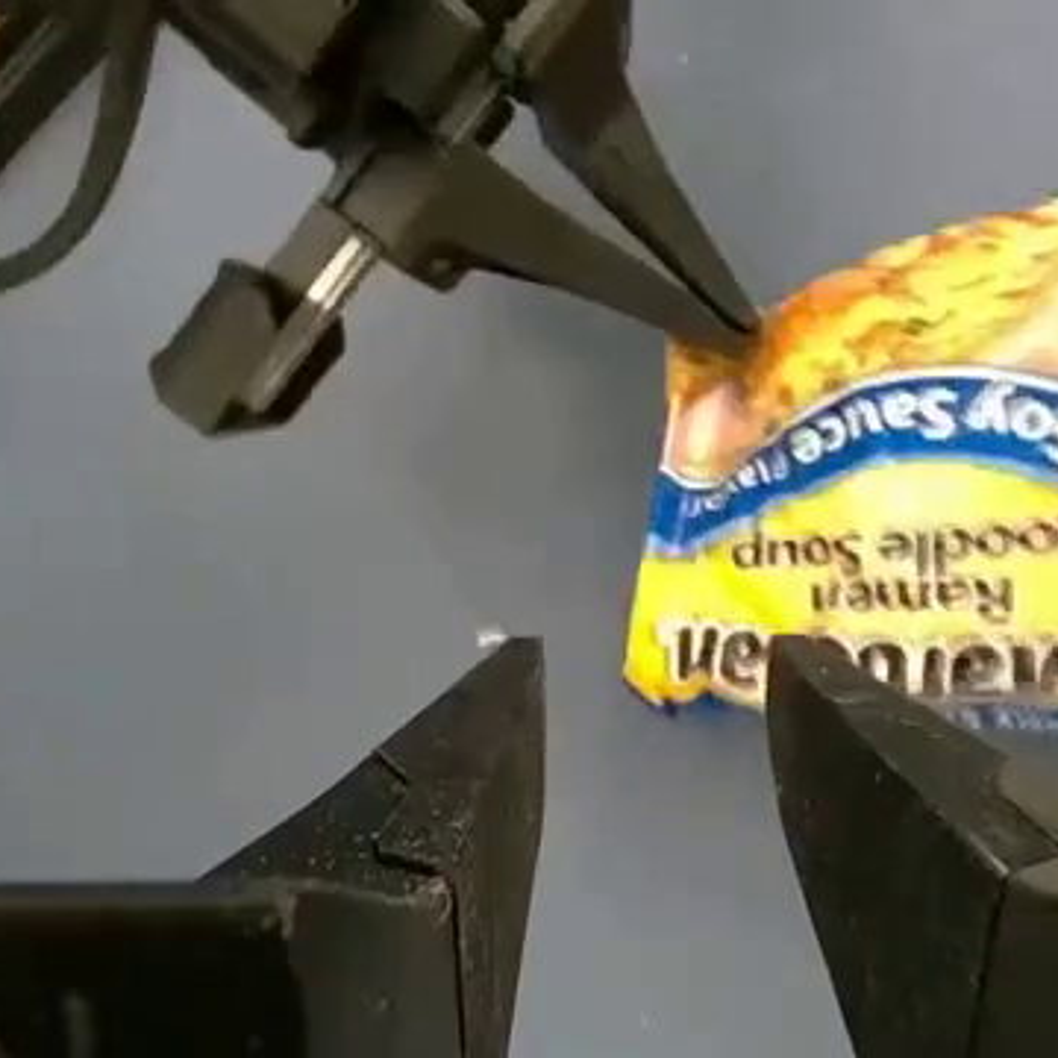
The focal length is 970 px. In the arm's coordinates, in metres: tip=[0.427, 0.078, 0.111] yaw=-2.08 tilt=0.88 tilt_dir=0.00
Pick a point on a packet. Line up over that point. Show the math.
Packet: at (983, 489)
Going straight down, the gripper lands at: (906, 785)
Error right in the image ≈ 0.027 m
Error up in the image ≈ 0.044 m
Image right, in the arm's axes = (cos(yaw), sin(yaw)) = (cos(-2.08), sin(-2.08)) = (-0.487, -0.873)
Image up, in the arm's axes = (-sin(yaw), cos(yaw)) = (0.873, -0.487)
Move = error right × image right + error up × image up = 0.027 × (-0.487, -0.873) + 0.044 × (0.873, -0.487) = (0.025, -0.045) m
Target = tip + move = (0.427, 0.078) + (0.025, -0.045) = (0.452, 0.033) m
Length of the move = √(0.025² + (-0.045)²) = 0.051 m
Already lined up (within 0.02 m)? 0.051 ≥ 0.02, so no
